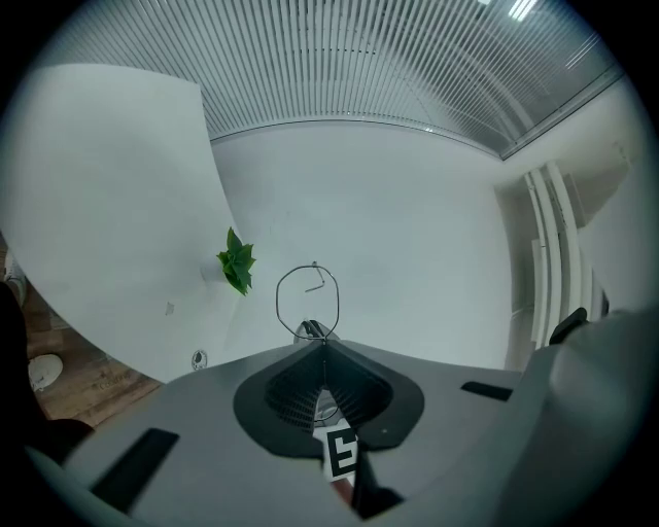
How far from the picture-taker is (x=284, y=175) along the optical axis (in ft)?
1.97

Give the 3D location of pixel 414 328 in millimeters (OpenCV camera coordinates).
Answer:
(412, 326, 667)

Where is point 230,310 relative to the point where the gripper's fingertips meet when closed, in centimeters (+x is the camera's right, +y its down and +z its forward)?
(-37.4, 12.5, 39.3)

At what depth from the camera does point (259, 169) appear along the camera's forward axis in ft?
1.89

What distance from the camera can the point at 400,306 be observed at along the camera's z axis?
67.8cm

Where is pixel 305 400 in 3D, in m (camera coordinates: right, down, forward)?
(-0.015, 0.084, 0.075)

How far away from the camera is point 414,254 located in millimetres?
691

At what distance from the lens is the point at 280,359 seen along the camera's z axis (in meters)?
0.07

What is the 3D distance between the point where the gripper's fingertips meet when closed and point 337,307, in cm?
59.3

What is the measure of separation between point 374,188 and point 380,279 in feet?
1.35

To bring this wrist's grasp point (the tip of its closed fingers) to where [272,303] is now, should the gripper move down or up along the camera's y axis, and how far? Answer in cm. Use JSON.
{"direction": "down", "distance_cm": 13.1}

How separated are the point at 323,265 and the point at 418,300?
48.7 centimetres

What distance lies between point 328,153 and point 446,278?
2.674 feet

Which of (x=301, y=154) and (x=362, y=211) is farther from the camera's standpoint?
(x=362, y=211)

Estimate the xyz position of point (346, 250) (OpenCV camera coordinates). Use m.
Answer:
(0.076, -0.051, 0.688)

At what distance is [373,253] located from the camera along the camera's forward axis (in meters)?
0.69

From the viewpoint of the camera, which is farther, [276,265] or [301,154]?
[276,265]

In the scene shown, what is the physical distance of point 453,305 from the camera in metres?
0.68

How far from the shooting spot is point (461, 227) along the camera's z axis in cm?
69.5

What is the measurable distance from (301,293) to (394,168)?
0.70m

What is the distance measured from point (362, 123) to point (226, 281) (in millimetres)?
738

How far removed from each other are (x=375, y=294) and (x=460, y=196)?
710 millimetres

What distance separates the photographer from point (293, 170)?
0.59 meters

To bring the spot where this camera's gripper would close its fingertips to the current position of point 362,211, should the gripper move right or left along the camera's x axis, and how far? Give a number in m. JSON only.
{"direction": "right", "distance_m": 0.143}
